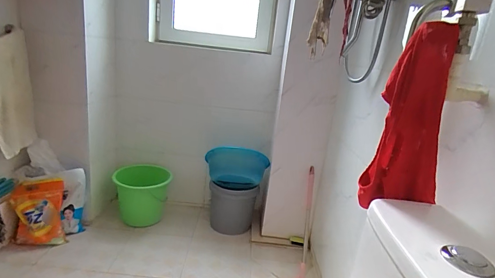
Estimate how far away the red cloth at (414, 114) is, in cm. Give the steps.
Endpoints: (422, 23), (396, 199)
Physical size ≈ 31.2 cm
Size in pixels = √((422 - 396)² + (199 - 23)²) = 178 px
Focal length ≈ 310 px
Distance from the camera = focal length · physical size / size in pixels = 310 · 31.2 / 178 = 54.3 cm
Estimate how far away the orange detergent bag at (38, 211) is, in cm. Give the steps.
Endpoints: (38, 179), (38, 244)
Physical size ≈ 30.4 cm
Size in pixels = 244 - 179 = 65 px
Distance from the camera = focal length · physical size / size in pixels = 310 · 30.4 / 65 = 145.0 cm
